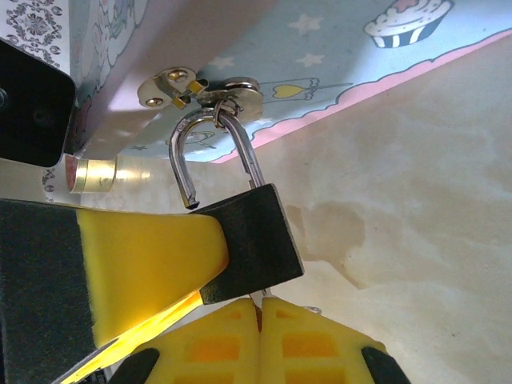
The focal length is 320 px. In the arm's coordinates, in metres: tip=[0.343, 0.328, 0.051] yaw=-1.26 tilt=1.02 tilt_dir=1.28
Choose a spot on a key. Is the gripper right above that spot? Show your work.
Key: at (256, 298)
Going straight down, the gripper lands at: (340, 293)
Offset right in the image ≈ 0.003 m
Offset up in the image ≈ 0.005 m
Image right, in the arm's axes = (cos(yaw), sin(yaw)) = (cos(-1.26), sin(-1.26)) = (0.306, -0.952)
Image up, in the arm's axes = (-sin(yaw), cos(yaw)) = (0.952, 0.306)
Move = offset right × image right + offset up × image up = 0.003 × (0.306, -0.952) + 0.005 × (0.952, 0.306) = (0.006, -0.001) m
Target = tip + move = (0.343, 0.328) + (0.006, -0.001) = (0.349, 0.327) m
Length of the move = √(0.006² + (-0.001)²) = 0.006 m
Lined up (within 0.02 m)? 0.006 < 0.02, so yes
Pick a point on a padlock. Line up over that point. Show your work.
Padlock: at (248, 236)
Going straight down, the gripper lands at: (340, 293)
Offset right in the image ≈ 0.003 m
Offset up in the image ≈ 0.023 m
Image right, in the arm's axes = (cos(yaw), sin(yaw)) = (cos(-1.26), sin(-1.26)) = (0.306, -0.952)
Image up, in the arm's axes = (-sin(yaw), cos(yaw)) = (0.952, 0.306)
Move = offset right × image right + offset up × image up = 0.003 × (0.306, -0.952) + 0.023 × (0.952, 0.306) = (0.023, 0.004) m
Target = tip + move = (0.343, 0.328) + (0.023, 0.004) = (0.366, 0.332) m
Length of the move = √(0.023² + 0.004²) = 0.023 m
Already lined up (within 0.02 m)? 0.023 ≥ 0.02, so no
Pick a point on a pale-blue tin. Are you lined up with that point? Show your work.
Pale-blue tin: at (384, 48)
Going straight down, the gripper lands at: (340, 293)
Offset right in the image ≈ 0.033 m
Offset up in the image ≈ 0.071 m
Image right, in the arm's axes = (cos(yaw), sin(yaw)) = (cos(-1.26), sin(-1.26)) = (0.306, -0.952)
Image up, in the arm's axes = (-sin(yaw), cos(yaw)) = (0.952, 0.306)
Move = offset right × image right + offset up × image up = 0.033 × (0.306, -0.952) + 0.071 × (0.952, 0.306) = (0.078, -0.010) m
Target = tip + move = (0.343, 0.328) + (0.078, -0.010) = (0.421, 0.318) m
Length of the move = √(0.078² + (-0.010)²) = 0.079 m
Lined up (within 0.02 m)? 0.079 ≥ 0.02, so no
